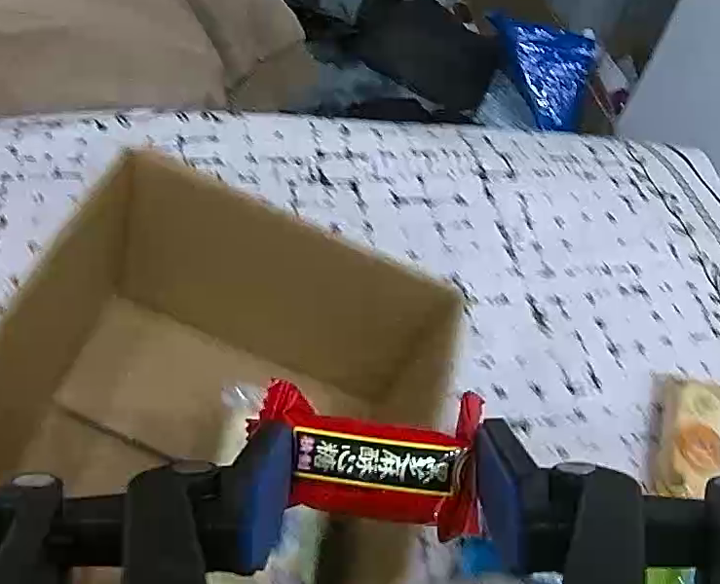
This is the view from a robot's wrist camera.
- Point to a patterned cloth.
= (x=588, y=218)
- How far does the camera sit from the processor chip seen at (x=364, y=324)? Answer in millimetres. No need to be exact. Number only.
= No processor chip in this image.
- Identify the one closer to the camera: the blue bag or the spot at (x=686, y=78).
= spot at (x=686, y=78)
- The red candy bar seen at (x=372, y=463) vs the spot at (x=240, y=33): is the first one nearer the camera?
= Yes.
